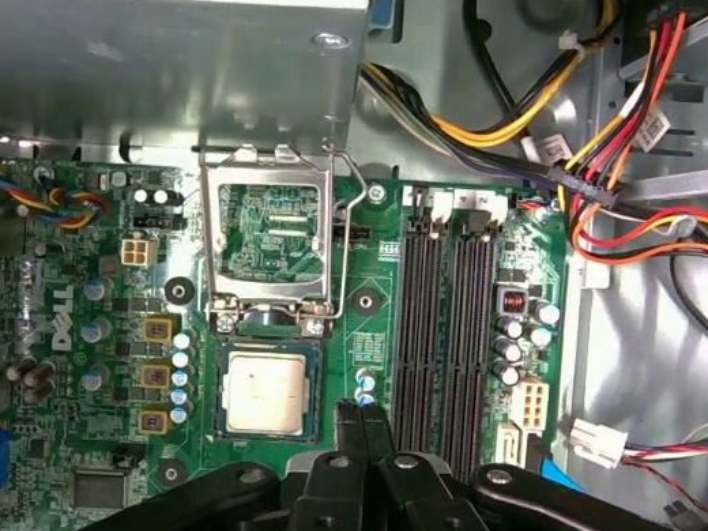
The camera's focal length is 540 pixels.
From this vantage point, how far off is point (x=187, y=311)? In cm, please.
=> 21.5
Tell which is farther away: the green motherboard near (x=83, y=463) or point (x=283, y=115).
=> green motherboard near (x=83, y=463)
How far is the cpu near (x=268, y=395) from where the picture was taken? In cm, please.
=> 21.2
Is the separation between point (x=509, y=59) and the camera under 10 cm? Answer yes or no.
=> no
